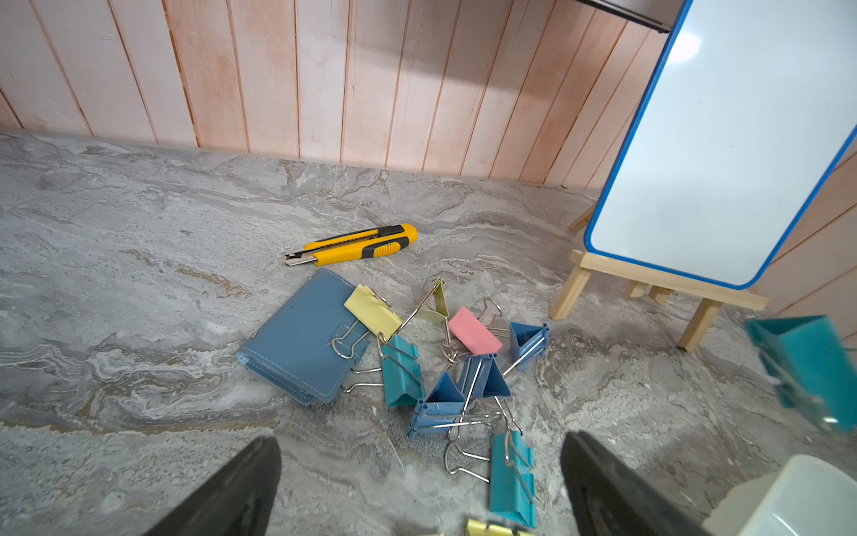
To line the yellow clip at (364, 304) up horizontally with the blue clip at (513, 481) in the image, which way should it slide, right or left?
Right.
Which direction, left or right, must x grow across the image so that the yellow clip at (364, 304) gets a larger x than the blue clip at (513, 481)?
Left.
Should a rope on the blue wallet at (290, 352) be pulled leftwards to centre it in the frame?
No.
